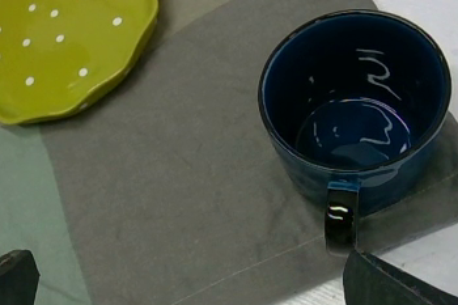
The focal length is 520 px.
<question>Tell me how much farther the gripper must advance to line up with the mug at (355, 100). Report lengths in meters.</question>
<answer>0.171 m</answer>
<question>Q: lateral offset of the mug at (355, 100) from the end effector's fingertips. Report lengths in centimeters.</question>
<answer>Right 10.4 cm</answer>
